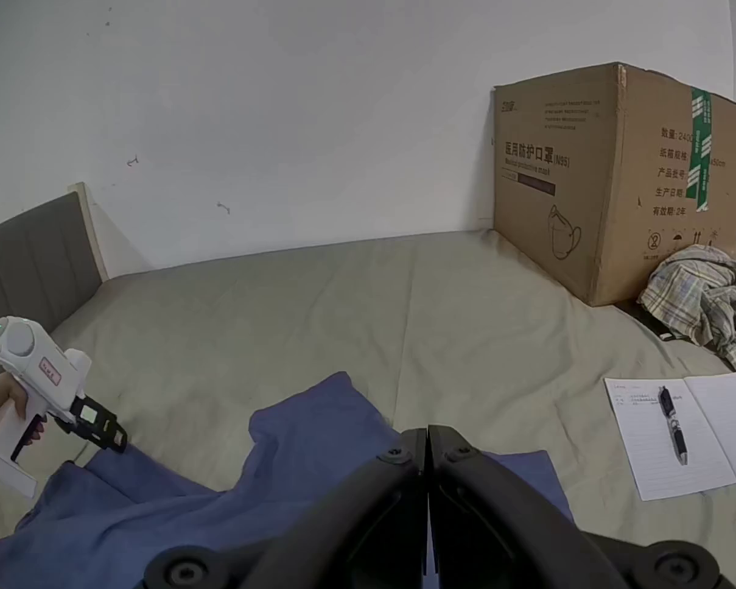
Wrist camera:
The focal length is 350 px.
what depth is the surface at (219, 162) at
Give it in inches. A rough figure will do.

41 inches

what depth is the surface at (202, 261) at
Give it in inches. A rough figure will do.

46 inches

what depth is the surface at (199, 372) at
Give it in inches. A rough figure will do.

22 inches

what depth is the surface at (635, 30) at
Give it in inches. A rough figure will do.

30 inches

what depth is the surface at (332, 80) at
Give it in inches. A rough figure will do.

37 inches

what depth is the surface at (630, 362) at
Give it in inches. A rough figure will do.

17 inches

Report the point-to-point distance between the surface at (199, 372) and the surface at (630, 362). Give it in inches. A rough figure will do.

29 inches

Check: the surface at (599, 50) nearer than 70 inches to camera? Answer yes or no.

yes

